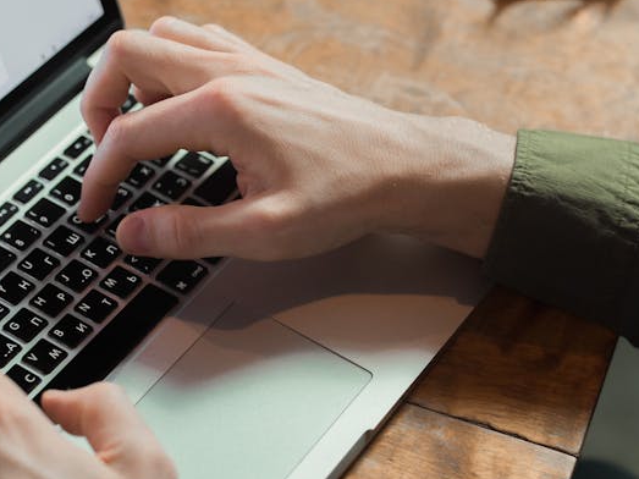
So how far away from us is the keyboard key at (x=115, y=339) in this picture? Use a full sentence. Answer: Measured from the camera, the keyboard key at (x=115, y=339) is 82.5 centimeters away.
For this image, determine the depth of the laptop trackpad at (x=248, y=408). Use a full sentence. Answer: In camera coordinates, the laptop trackpad at (x=248, y=408) has a depth of 81.2 centimeters.
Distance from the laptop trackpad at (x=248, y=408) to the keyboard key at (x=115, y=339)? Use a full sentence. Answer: The laptop trackpad at (x=248, y=408) lies at a distance from the keyboard key at (x=115, y=339) of about 6.8 centimeters.
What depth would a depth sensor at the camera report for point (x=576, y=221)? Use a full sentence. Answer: From the viewpoint of this photo, point (x=576, y=221) is 85.2 centimeters away.
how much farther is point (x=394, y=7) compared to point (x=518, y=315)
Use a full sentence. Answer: Seen from the camera, point (x=394, y=7) lies further off than point (x=518, y=315) by about 13.4 centimeters.
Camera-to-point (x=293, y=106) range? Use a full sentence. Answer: The distance from the camera to point (x=293, y=106) is 85.2 centimeters.
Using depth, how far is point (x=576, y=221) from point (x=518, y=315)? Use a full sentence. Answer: The distance of point (x=576, y=221) from point (x=518, y=315) is about 5.4 centimeters.
